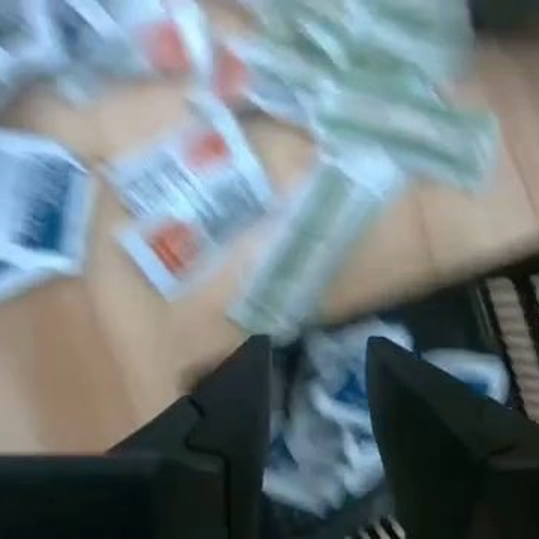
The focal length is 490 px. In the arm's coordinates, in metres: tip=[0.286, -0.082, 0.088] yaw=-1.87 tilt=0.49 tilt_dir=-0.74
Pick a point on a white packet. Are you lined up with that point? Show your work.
White packet: pixel (11, 210)
Going straight down, the gripper lands at: (247, 332)
Gap right in the image: about -0.093 m
Gap up in the image: about 0.048 m
Image right, in the arm's axes = (cos(yaw), sin(yaw)) = (cos(-1.87), sin(-1.87)) = (-0.295, -0.956)
Image up, in the arm's axes = (-sin(yaw), cos(yaw)) = (0.956, -0.295)
Move = gap right * image right + gap up * image up = -0.093 * (-0.295, -0.956) + 0.048 * (0.956, -0.295) = (0.073, 0.075) m
Target = tip + move = (0.286, -0.082) + (0.073, 0.075) = (0.359, -0.007) m
Distance to move = sqrt(0.073^2 + 0.075^2) = 0.105 m
Lined up (within 0.02 m)? 0.105 >= 0.02, so no
